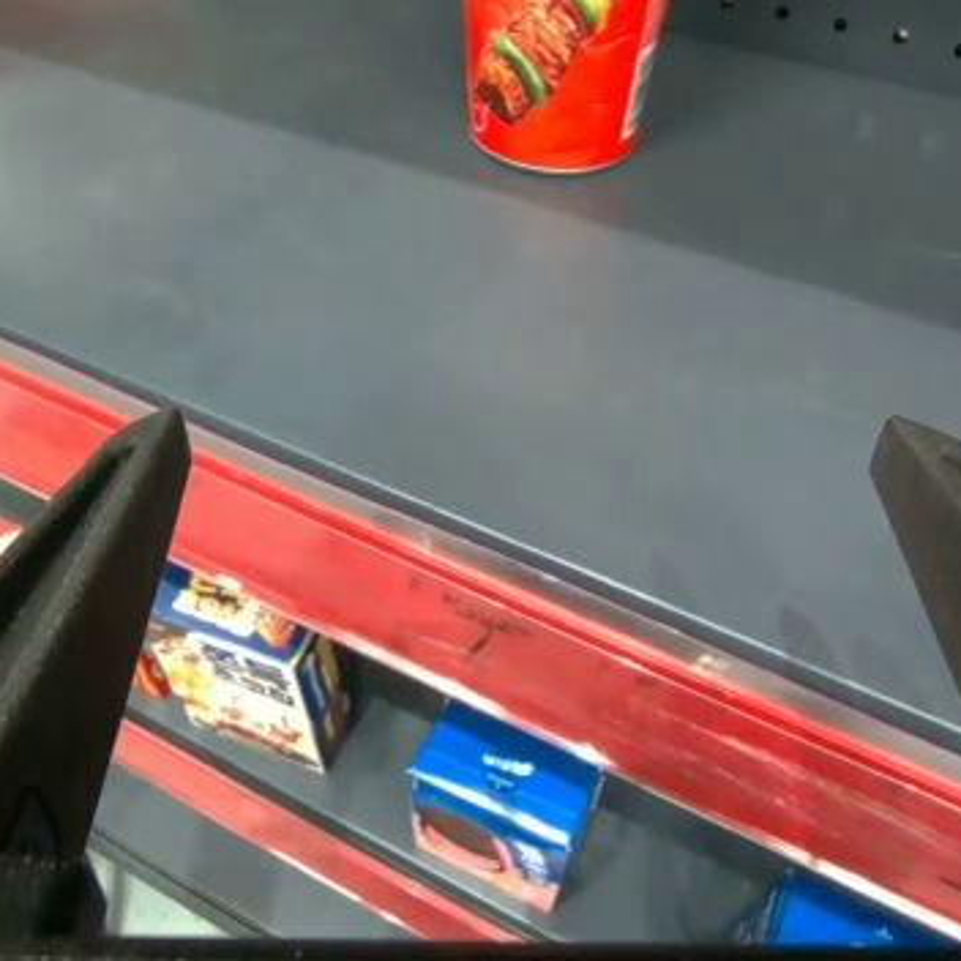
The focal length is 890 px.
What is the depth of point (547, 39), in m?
0.293
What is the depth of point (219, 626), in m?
0.481
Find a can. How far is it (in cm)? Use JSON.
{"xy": [561, 31], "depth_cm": 29.0}
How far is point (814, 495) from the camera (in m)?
0.240
